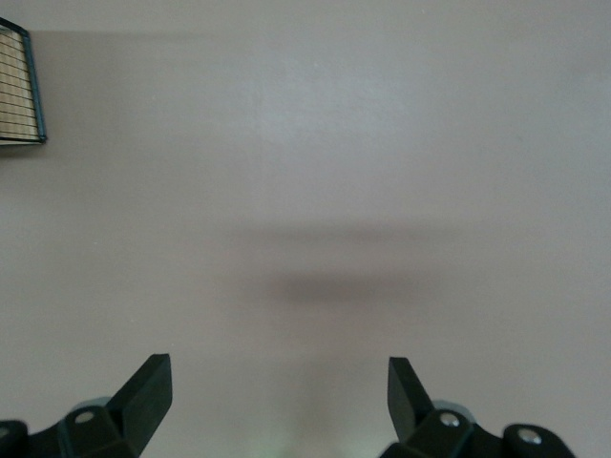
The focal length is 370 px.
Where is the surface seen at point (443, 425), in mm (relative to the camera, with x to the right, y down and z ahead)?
(38, 54, 101)

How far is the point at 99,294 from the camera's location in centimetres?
60.4

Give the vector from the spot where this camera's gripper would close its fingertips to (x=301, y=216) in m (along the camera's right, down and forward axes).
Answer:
(0.001, -0.082, 0.398)

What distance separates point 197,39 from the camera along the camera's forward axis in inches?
20.57

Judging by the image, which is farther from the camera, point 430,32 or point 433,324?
point 433,324

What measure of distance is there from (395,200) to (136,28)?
45.1 cm

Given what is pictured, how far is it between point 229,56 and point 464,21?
0.33 metres

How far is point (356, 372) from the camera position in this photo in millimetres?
606

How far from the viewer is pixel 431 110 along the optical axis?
0.52 metres

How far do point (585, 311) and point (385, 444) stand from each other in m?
0.39

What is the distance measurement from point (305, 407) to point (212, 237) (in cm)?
32.8

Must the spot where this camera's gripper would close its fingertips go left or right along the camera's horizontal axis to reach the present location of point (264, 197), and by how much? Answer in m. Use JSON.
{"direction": "left", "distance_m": 0.054}

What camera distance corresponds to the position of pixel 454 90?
1.699 feet

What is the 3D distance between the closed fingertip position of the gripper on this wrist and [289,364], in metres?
0.47

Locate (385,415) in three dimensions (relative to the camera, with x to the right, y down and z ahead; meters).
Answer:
(0.130, 0.312, 0.619)

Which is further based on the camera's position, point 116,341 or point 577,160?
point 116,341

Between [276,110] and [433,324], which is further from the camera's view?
[433,324]

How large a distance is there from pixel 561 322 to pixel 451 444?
605 mm

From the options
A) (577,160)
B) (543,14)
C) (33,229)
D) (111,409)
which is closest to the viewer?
(111,409)

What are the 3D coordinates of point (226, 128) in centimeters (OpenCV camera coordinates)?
(-12.0, -15.1, 54.3)

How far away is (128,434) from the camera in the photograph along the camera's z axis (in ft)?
0.38

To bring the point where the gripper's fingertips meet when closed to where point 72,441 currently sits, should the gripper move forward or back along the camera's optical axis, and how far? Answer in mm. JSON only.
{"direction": "back", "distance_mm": 68}

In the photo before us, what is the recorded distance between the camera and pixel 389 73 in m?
0.52

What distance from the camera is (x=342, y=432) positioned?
2.064 ft

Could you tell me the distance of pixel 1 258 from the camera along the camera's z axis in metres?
0.60

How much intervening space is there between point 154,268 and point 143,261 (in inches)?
0.78

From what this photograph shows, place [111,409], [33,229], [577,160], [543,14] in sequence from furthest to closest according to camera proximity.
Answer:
[33,229]
[577,160]
[543,14]
[111,409]
